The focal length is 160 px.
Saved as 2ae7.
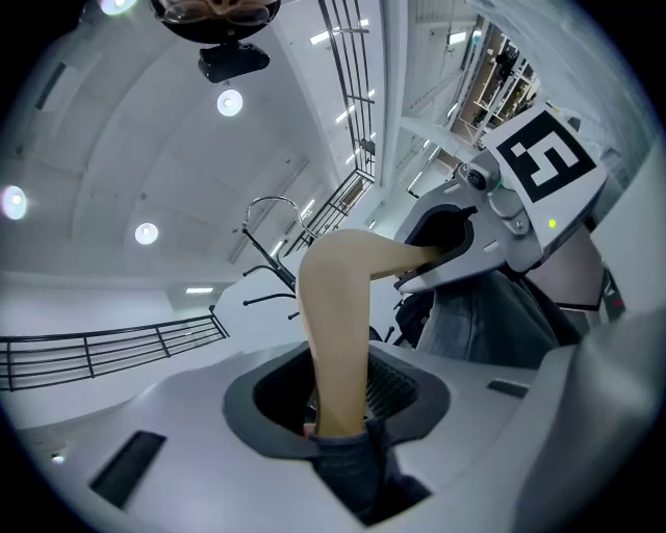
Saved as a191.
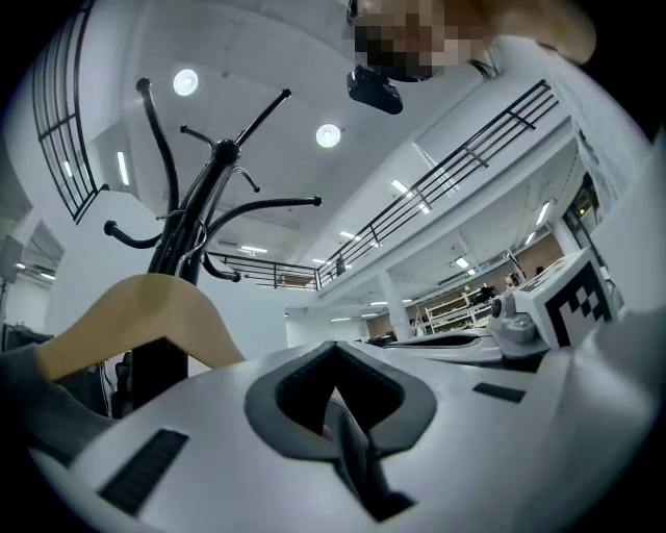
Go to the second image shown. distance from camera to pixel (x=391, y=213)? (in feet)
11.7 feet
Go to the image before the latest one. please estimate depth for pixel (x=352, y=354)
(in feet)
0.3 feet
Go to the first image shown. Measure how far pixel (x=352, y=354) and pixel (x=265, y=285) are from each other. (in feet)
10.6 feet
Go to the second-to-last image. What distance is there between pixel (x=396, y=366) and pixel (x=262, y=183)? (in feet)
19.1 feet
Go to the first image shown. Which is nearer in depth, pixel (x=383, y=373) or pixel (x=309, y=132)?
Pixel (x=383, y=373)
